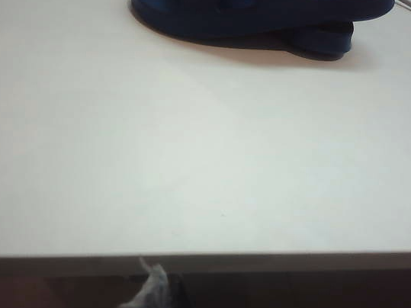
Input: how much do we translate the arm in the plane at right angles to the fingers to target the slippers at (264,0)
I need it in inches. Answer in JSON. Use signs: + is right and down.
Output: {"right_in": 3, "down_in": -2}
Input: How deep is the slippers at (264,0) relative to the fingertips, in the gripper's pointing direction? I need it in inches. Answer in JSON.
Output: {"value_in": 12}
